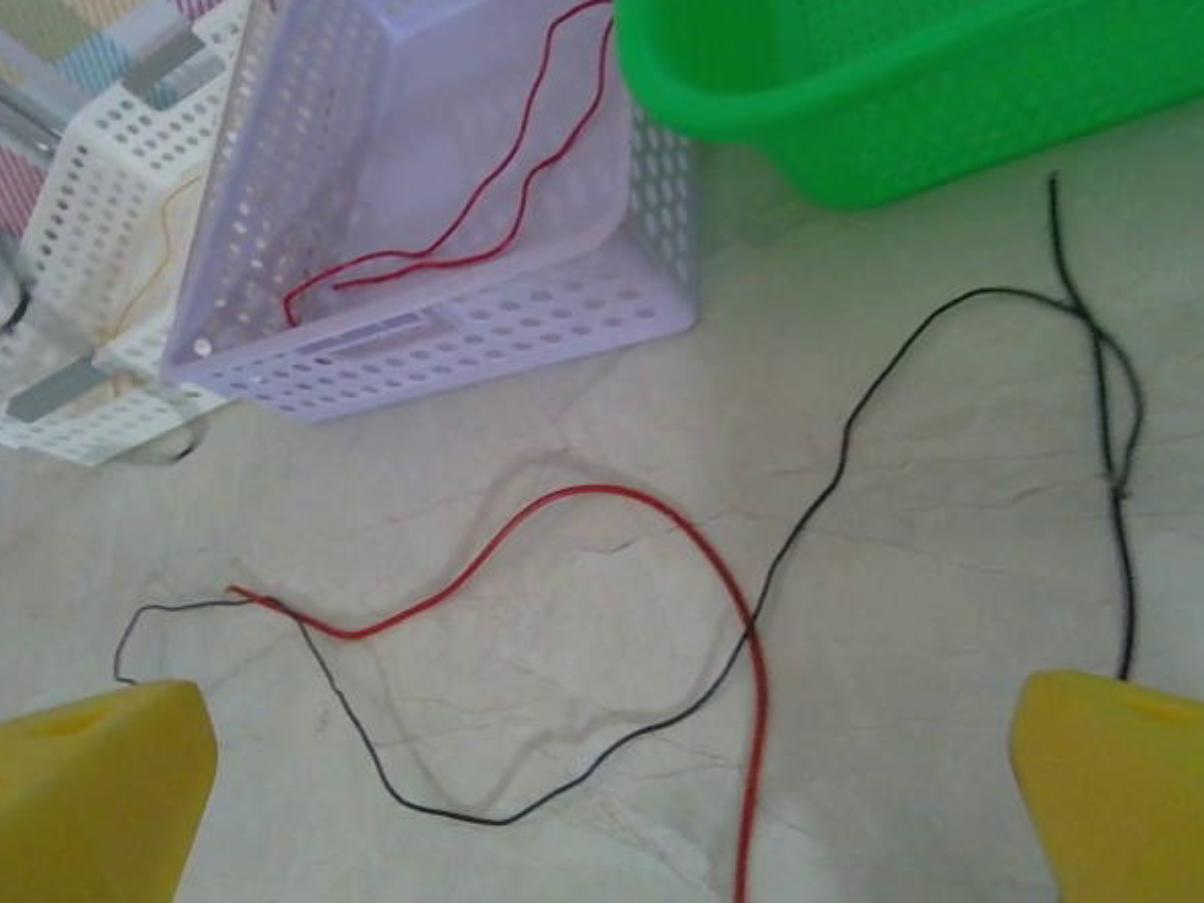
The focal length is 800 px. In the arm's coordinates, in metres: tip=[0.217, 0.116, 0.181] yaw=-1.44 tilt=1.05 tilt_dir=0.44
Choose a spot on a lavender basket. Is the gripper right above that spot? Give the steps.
Lavender basket: at (463, 333)
Spot straight below the gripper: (901, 805)
Offset right in the picture ≈ -0.131 m
Offset up in the picture ≈ 0.179 m
Picture right, in the arm's axes = (cos(yaw), sin(yaw)) = (cos(-1.44), sin(-1.44)) = (0.130, -0.991)
Picture up, in the arm's axes = (-sin(yaw), cos(yaw)) = (0.991, 0.130)
Move = offset right * picture right + offset up * picture up = -0.131 * (0.130, -0.991) + 0.179 * (0.991, 0.130) = (0.160, 0.153) m
Goal = tip + move = (0.217, 0.116) + (0.160, 0.153) = (0.377, 0.269) m
Length of the move = sqrt(0.160^2 + 0.153^2) = 0.221 m
Lined up (within 0.02 m)? 0.221 >= 0.02, so no
